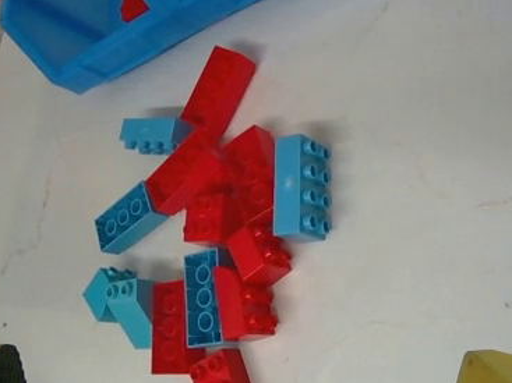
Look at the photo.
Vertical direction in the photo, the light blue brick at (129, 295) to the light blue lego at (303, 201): up.
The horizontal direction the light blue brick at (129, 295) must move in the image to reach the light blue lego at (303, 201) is right.
